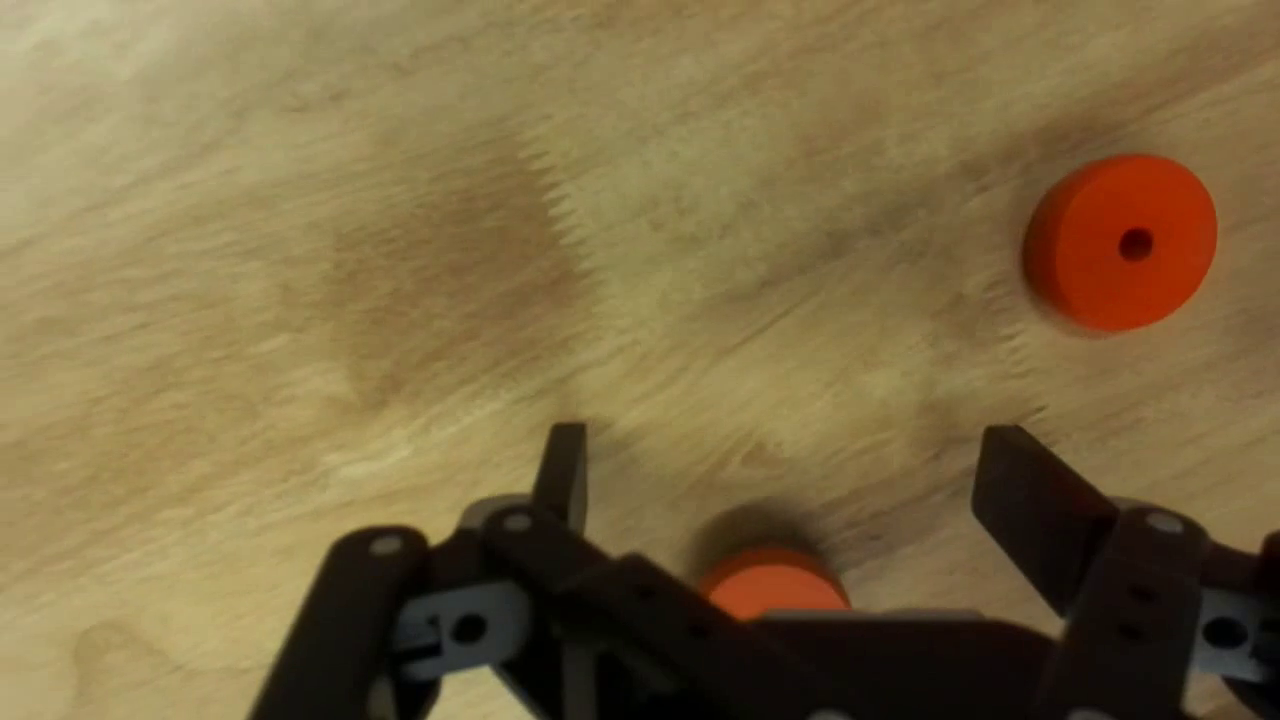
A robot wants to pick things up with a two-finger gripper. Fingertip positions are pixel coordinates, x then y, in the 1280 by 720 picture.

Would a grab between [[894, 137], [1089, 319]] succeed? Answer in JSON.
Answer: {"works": false, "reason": "finger_hits_object"}

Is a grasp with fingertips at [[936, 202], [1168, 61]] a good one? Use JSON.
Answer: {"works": false, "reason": "misses"}

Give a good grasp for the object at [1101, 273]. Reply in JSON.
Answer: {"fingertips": [[1077, 373], [1141, 103]]}

